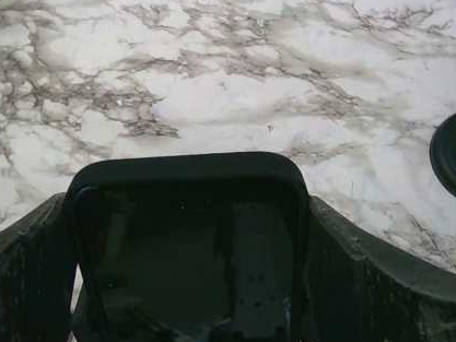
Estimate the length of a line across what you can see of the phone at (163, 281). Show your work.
Physical size ~ 7.0 cm
Edge pixels: (84, 281), (300, 281)
Size in the image = 300 - 84 = 216 px
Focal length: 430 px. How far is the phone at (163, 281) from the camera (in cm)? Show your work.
Depth = focal length * physical size / size in the image = 430 * 7.0 / 216 = 13.9 cm
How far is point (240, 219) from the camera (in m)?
0.13
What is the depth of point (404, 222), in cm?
42.8
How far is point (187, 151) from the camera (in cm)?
48.8
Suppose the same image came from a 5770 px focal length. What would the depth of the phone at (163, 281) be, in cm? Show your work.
Depth = focal length * physical size / size in the image = 5770 * 7.0 / 216 = 187.0 cm
